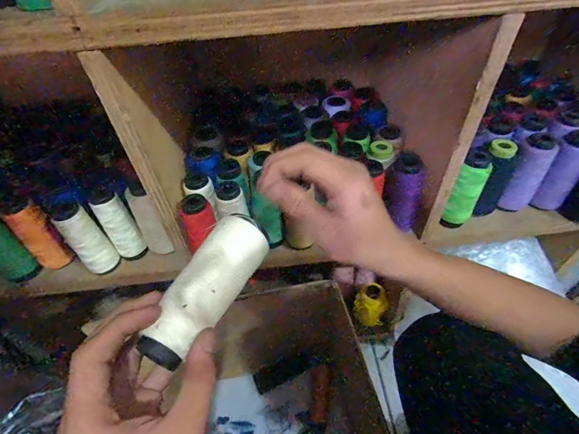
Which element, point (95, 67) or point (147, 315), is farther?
point (95, 67)

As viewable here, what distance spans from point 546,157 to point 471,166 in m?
0.131

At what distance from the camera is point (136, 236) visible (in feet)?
1.459

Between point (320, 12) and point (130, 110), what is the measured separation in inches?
7.18

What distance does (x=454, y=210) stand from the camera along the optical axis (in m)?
0.452

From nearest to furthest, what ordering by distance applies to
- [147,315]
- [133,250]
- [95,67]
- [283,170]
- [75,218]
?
1. [147,315]
2. [283,170]
3. [95,67]
4. [75,218]
5. [133,250]

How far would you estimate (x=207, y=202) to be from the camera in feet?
1.293

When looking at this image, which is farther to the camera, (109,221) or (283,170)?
(109,221)

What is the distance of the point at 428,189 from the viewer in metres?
0.427

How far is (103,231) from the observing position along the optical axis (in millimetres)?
425

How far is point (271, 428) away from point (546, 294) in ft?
1.704

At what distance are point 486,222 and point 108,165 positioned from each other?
54.6 centimetres

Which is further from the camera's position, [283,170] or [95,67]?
[95,67]

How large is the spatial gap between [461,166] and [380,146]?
104mm

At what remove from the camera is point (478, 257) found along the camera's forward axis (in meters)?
0.540

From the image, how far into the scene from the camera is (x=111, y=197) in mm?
399

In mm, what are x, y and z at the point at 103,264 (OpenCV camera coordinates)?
(-254, 65, 437)

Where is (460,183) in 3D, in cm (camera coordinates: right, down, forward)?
(22.3, -4.4, 41.7)

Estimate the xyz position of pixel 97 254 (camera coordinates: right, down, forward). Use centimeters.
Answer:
(-25.6, 5.1, 42.7)

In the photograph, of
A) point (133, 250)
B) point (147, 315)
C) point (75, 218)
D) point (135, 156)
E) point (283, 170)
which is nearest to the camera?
point (147, 315)

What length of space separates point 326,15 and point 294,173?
13.2 cm

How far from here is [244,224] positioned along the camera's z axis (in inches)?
9.54

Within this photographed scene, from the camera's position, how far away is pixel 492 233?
0.520 metres
